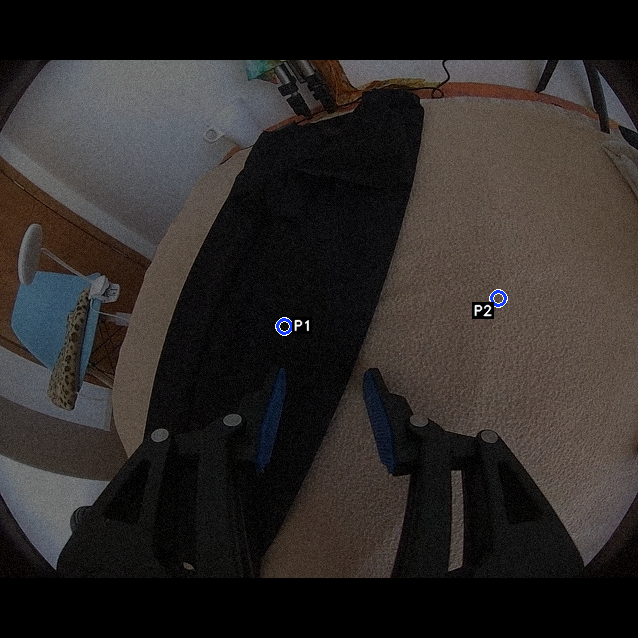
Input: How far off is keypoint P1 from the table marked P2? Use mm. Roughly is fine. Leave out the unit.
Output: 121
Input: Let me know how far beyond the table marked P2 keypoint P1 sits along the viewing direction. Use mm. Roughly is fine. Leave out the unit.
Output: 49
